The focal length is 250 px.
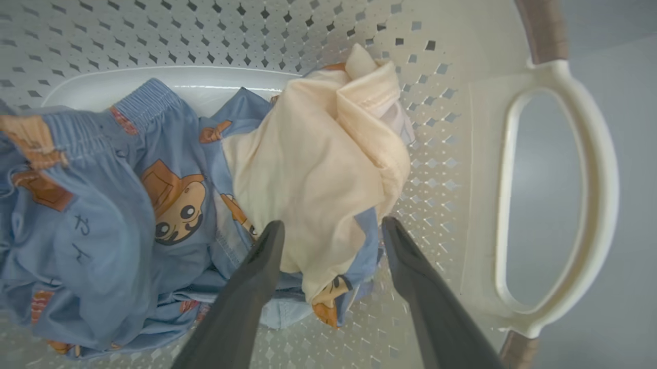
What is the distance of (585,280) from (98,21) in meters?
0.23

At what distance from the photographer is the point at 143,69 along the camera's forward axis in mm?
147

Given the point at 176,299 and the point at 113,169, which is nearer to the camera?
the point at 113,169

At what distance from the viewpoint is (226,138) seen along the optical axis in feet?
0.50

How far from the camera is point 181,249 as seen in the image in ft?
0.51

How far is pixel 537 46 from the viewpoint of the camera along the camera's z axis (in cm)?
8.0

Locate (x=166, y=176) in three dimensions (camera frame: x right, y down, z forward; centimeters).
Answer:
(-9.4, -1.1, 14.3)

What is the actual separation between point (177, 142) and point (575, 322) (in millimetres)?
596

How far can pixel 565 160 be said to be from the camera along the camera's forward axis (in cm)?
33.6

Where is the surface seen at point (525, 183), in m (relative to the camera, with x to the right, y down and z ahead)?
(0.244, -0.014, 0.311)

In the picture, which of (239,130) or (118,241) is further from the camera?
(239,130)

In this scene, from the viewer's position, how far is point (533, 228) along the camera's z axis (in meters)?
0.33

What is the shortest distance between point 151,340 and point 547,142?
18.12 inches

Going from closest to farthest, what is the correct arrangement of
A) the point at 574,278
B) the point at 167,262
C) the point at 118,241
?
1. the point at 574,278
2. the point at 118,241
3. the point at 167,262

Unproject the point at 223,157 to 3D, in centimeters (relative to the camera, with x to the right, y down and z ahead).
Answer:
(-6.5, -2.3, 15.3)

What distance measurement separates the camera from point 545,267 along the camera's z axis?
0.35 metres

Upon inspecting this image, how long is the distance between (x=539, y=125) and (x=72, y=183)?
1.401ft

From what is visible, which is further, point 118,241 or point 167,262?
point 167,262

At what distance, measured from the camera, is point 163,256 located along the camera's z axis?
0.15 m

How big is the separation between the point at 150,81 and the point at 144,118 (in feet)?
0.08

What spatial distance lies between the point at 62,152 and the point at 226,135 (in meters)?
0.08

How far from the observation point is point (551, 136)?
1.047ft

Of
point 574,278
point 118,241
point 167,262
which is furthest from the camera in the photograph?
point 167,262
